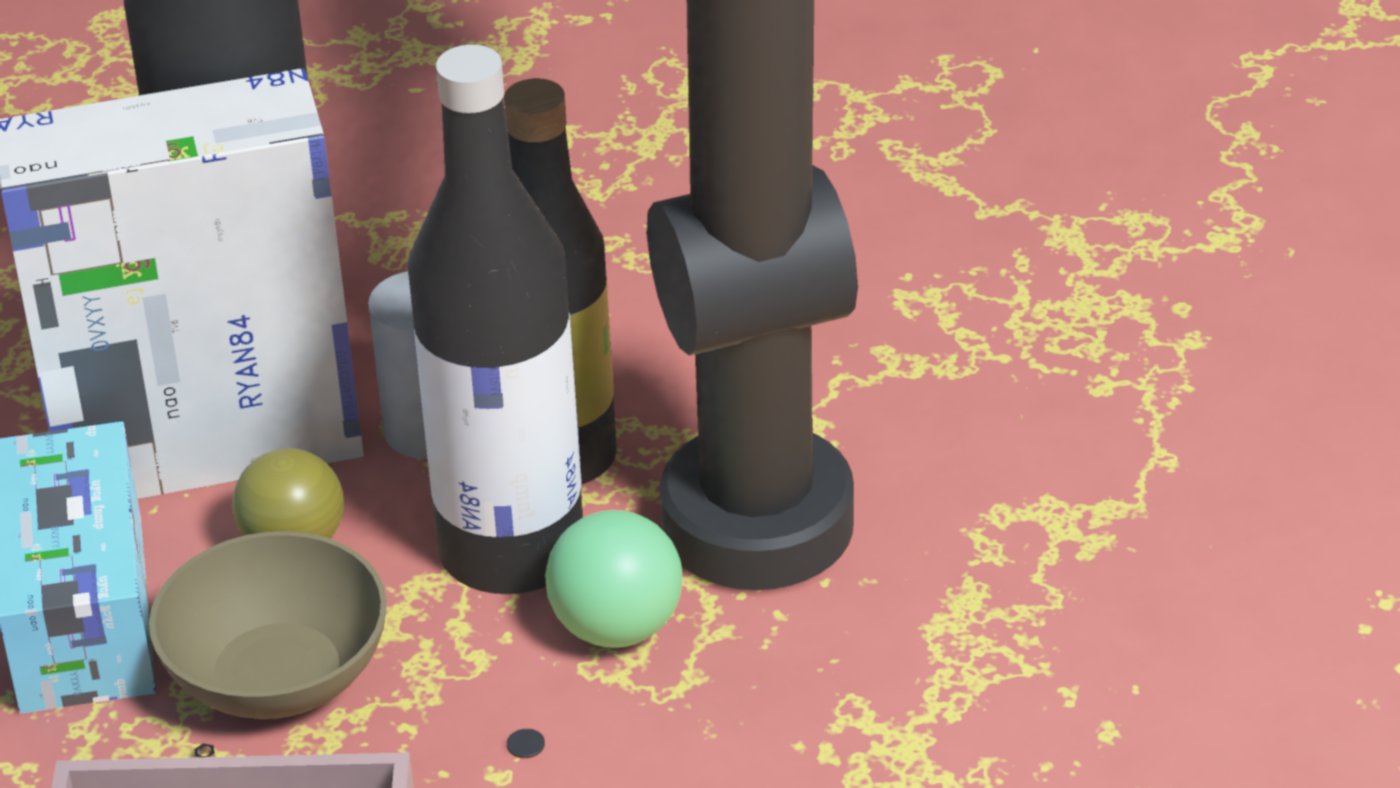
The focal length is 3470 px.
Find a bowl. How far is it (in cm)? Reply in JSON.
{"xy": [269, 623], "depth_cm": 174.2}
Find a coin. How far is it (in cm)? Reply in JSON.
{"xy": [525, 743], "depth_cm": 167.8}
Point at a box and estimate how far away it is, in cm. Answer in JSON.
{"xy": [73, 569], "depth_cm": 168.5}
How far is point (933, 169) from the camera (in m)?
2.02
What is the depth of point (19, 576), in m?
1.68
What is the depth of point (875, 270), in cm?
195.3
